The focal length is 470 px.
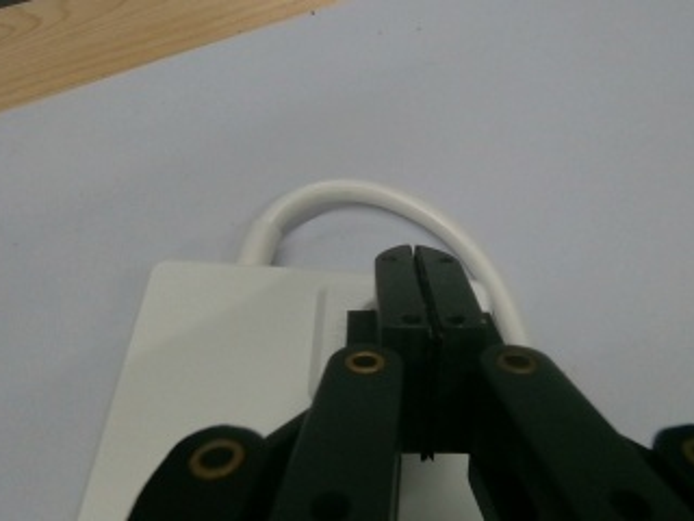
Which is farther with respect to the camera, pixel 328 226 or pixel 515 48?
pixel 515 48

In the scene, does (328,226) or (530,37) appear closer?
(328,226)

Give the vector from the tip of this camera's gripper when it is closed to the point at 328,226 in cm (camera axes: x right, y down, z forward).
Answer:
(-2.0, -1.8, 4.1)

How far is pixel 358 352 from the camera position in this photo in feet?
0.24

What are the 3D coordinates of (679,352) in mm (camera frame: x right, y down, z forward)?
(100, 28, 136)

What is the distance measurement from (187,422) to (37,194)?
10.6 centimetres

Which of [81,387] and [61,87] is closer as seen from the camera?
[81,387]

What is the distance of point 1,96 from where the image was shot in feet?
0.68

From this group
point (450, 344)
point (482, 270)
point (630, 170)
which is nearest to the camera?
point (450, 344)

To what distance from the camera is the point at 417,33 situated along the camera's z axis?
20.2 centimetres

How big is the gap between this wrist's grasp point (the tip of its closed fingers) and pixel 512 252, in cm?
5.7

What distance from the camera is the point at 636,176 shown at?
16.8cm

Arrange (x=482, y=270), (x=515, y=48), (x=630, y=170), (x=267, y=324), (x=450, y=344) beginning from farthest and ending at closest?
1. (x=515, y=48)
2. (x=630, y=170)
3. (x=482, y=270)
4. (x=267, y=324)
5. (x=450, y=344)

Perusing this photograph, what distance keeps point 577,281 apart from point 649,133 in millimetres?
78

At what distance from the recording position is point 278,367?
0.349 feet

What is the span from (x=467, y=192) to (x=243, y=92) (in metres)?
0.09

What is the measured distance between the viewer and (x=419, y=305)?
85mm

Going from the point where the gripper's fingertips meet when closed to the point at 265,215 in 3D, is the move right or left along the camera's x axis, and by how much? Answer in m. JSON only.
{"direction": "left", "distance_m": 0.038}

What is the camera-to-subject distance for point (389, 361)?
0.237 feet

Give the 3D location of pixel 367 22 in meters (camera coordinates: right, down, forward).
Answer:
(0.009, -0.104, 0.205)

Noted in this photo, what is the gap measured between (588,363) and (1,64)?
0.874 feet

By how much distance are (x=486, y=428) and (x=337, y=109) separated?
0.14 meters

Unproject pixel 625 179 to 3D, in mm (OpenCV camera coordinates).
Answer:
(102, -30, 167)

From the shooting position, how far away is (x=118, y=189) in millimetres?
160

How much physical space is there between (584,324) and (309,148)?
0.357ft

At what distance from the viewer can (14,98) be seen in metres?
0.21

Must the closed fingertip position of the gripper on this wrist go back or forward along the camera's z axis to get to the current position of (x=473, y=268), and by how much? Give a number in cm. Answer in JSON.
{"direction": "forward", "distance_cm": 3.0}
